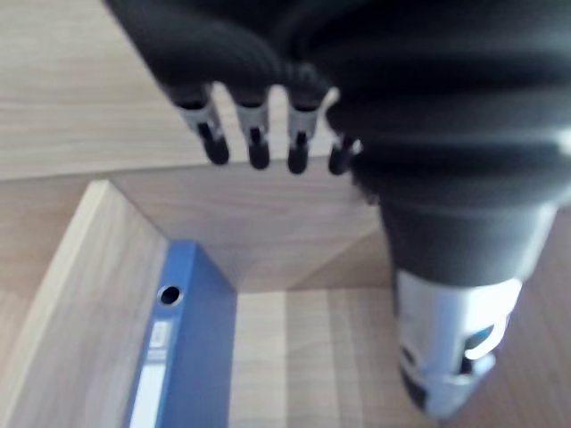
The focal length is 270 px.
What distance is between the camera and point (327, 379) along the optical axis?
17.97 inches

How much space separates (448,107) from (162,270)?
0.352 m

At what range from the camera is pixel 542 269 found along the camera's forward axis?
231mm

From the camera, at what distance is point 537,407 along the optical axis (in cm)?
24.0

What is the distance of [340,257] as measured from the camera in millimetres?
376

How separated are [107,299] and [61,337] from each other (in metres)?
0.050

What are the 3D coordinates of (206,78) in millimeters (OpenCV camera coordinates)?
(-22, -38, 71)

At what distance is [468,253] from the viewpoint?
0.063m

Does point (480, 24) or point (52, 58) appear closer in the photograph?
point (480, 24)

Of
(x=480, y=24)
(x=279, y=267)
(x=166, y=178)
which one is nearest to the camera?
(x=480, y=24)

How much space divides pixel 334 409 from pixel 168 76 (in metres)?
0.509

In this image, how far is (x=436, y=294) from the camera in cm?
8.0

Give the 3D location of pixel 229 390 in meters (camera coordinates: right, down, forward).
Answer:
(-0.103, 0.279, 0.448)

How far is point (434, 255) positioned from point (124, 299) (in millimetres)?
292

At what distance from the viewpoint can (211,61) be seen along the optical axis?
65 mm

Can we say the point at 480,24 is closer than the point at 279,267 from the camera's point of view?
Yes

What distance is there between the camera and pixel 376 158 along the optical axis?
6.0 cm

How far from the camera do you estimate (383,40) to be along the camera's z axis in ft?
0.141

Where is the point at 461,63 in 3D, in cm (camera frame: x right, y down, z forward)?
(2.6, -2.4, 4.1)

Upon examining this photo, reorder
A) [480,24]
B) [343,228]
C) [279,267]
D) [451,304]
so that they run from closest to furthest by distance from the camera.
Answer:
[480,24]
[451,304]
[343,228]
[279,267]

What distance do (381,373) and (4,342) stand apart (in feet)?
2.207

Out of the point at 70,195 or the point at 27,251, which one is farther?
the point at 27,251

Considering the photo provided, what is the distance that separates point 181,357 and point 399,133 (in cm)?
33.4
